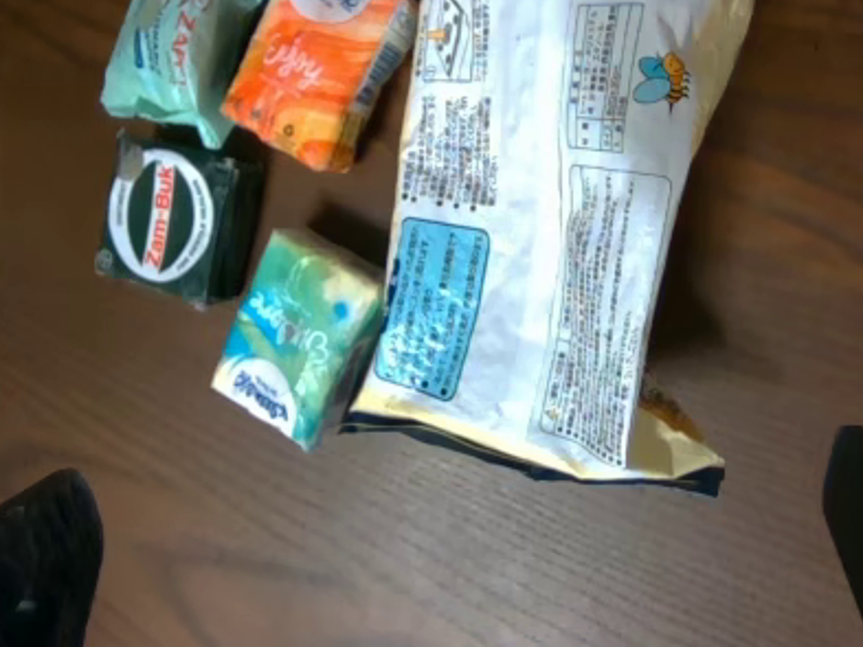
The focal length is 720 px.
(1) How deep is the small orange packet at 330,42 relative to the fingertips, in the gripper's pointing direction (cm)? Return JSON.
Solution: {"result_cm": 19.6}
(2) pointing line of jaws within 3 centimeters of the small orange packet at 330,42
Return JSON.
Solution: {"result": false}
